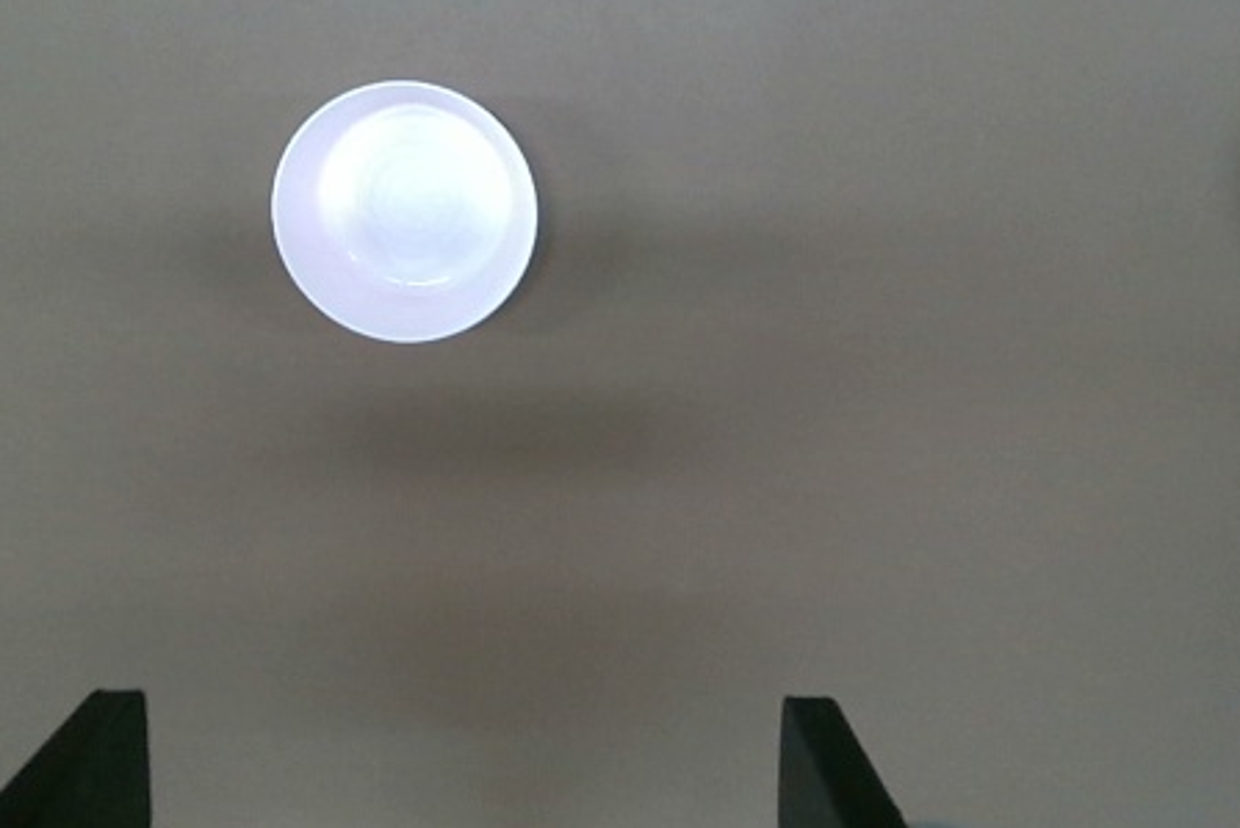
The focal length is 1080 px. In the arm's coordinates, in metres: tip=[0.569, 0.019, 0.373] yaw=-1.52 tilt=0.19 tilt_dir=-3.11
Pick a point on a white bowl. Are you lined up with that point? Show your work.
White bowl: at (402, 200)
Going straight down, the gripper lands at: (515, 231)
Offset right in the image ~ -0.054 m
Offset up in the image ~ 0.013 m
Image right, in the arm's axes = (cos(yaw), sin(yaw)) = (cos(-1.52), sin(-1.52)) = (0.051, -0.999)
Image up, in the arm's axes = (-sin(yaw), cos(yaw)) = (0.999, 0.051)
Move = offset right * image right + offset up * image up = -0.054 * (0.051, -0.999) + 0.013 * (0.999, 0.051) = (0.010, 0.055) m
Target = tip + move = (0.569, 0.019) + (0.010, 0.055) = (0.579, 0.074) m
Distance to move = sqrt(0.010**2 + 0.055**2) = 0.056 m
Lined up (within 0.02 m)? 0.056 >= 0.02, so no
